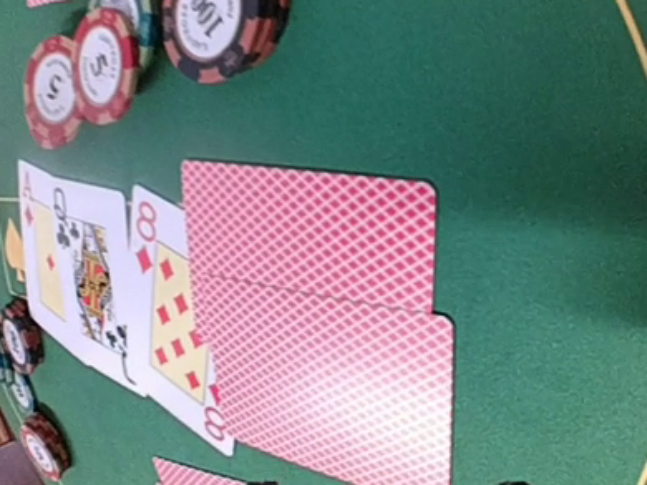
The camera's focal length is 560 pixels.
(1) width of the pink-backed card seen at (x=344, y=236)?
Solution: around 3.5 cm
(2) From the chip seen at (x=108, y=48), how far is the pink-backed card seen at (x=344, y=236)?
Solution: around 10.1 cm
